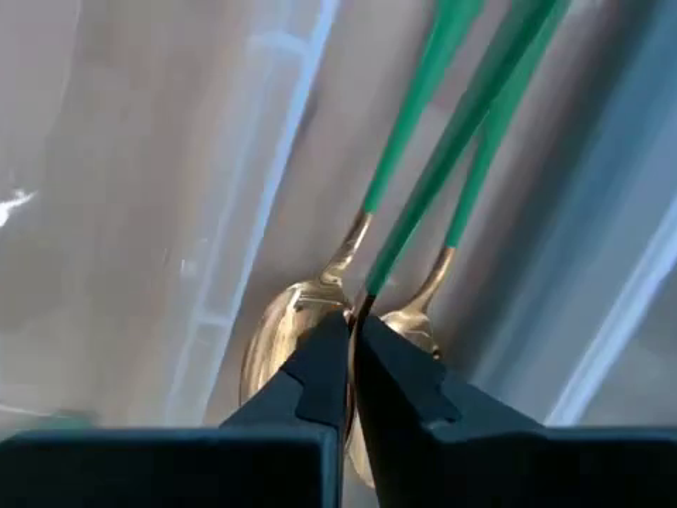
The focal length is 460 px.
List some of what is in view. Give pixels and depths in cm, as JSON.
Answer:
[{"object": "green handle", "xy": [382, 268], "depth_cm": 16.0}]

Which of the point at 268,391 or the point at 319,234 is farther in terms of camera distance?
the point at 319,234

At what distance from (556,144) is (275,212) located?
0.10 metres

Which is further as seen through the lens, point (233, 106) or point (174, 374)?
point (174, 374)

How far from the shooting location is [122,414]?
159 mm

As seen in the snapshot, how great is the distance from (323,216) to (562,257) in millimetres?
81

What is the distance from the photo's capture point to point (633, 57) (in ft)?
0.50

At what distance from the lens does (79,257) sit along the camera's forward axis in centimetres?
14.2

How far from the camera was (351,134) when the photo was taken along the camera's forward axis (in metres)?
0.15

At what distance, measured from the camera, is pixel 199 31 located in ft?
0.42

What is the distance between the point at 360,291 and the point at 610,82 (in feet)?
0.34

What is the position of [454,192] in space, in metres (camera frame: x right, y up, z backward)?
(0.039, 0.021, -0.158)

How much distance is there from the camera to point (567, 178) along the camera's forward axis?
0.16 metres

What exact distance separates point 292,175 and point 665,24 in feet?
0.41

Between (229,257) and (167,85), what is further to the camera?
(229,257)

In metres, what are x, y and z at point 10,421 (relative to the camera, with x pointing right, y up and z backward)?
(-0.115, -0.058, -0.151)

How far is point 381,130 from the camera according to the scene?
150mm

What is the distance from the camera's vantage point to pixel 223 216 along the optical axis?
0.487 ft
